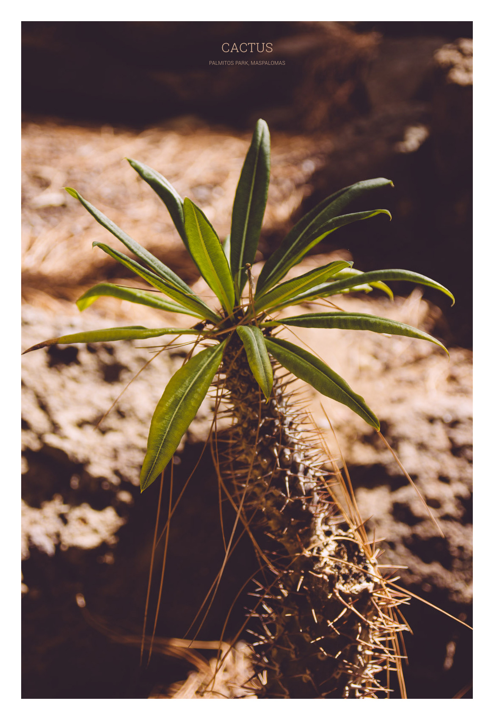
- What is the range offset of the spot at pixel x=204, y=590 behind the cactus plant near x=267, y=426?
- about 166 millimetres
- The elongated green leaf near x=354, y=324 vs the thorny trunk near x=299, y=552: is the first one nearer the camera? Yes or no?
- yes
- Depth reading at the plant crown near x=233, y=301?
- about 363 millimetres
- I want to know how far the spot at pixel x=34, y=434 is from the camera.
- about 511 millimetres
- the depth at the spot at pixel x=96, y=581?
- about 500 millimetres
